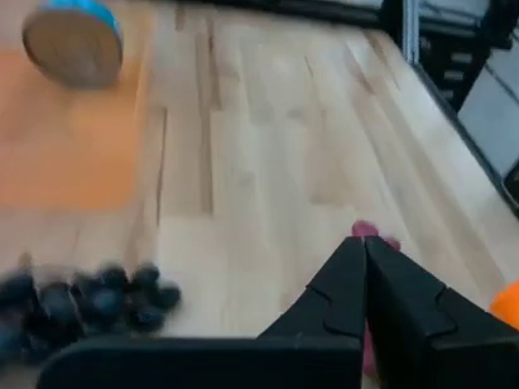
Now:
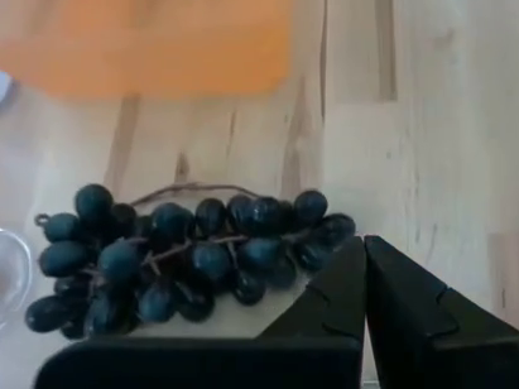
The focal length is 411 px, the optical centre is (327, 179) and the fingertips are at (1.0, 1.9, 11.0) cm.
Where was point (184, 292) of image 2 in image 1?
[30, 338]
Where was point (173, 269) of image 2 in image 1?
[21, 319]
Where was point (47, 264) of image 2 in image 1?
out of view
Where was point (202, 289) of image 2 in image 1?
[48, 335]
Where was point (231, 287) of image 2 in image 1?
[72, 337]
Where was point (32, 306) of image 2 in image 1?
out of view
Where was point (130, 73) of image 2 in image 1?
out of view
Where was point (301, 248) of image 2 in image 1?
[136, 308]
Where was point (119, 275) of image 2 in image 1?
out of view
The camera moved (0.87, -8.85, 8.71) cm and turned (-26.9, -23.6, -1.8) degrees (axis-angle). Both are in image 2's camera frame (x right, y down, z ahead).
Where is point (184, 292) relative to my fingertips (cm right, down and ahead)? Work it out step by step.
Match in image 1: (30, 338)
Lens distortion: small
With the camera's turn undone = (30, 338) rotated by (26.9, 23.6, 1.8) degrees = (247, 121)
Shift in y = 121 - 292 = -171 px
Pixels from centre = 121 - 179 = -58 px
Depth = (focal length * move down - pixels from centre * move ahead) / shift = (411 * (-8.85) - (-58) * 8.71) / (-171) = (-3637.35 - (-505.18)) / (-171) = -3132.17 / (-171) = 18.3 cm
Right of the camera = (x - centre x) * depth / focal length = (184 - 327) * 18.3 / 411 = -6.4 cm
Down from the camera = (y - centre y) * depth / focal length = (292 - 179) * 18.3 / 411 = 5.0 cm
Offset = (right, down, depth) - fingertips = (-6.4, 5.0, 18.3) - (1.0, 1.9, 11.0) = (-7.4, 3.1, 7.3) cm
Between the fingers? no
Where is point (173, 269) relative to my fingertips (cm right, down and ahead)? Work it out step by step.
Match in image 1: (21, 319)
Lens distortion: small
With the camera's turn undone = (21, 319) rotated by (26.9, 23.6, 1.8) degrees = (238, 106)
Shift in y = 106 - 269 = -163 px
Pixels from centre = 106 - 179 = -73 px
Depth = (focal length * move down - pixels from centre * move ahead) / shift = (411 * (-8.85) - (-73) * 8.71) / (-163) = (-3637.35 - (-635.83)) / (-163) = -3001.52 / (-163) = 18.4 cm
Right of the camera = (x - centre x) * depth / focal length = (173 - 327) * 18.4 / 411 = -6.9 cm
Down from the camera = (y - centre y) * depth / focal length = (269 - 179) * 18.4 / 411 = 4.0 cm
Offset = (right, down, depth) - fingertips = (-6.9, 4.0, 18.4) - (1.0, 1.9, 11.0) = (-7.9, 2.1, 7.4) cm
Between the fingers? no
